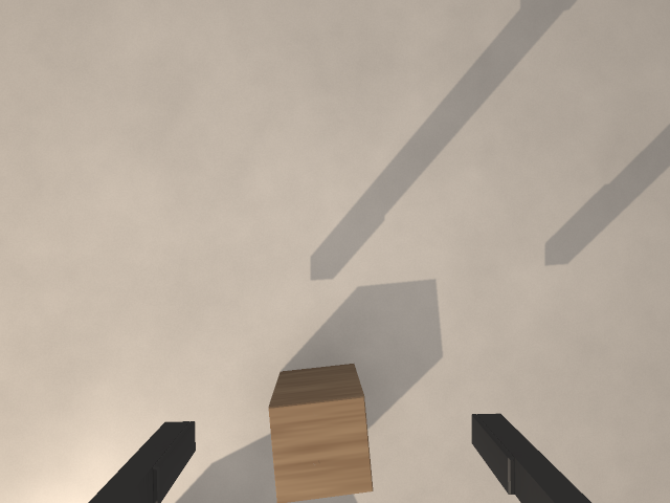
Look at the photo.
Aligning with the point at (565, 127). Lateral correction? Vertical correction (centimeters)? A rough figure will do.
I'd say 13 cm to the right and 13 cm up.
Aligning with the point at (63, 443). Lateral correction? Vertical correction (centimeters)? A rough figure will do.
I'd say 14 cm to the left and 3 cm down.
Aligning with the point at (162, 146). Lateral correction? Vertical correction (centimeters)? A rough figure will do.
I'd say 9 cm to the left and 12 cm up.
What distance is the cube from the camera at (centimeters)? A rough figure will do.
The camera is 13 cm from the cube.
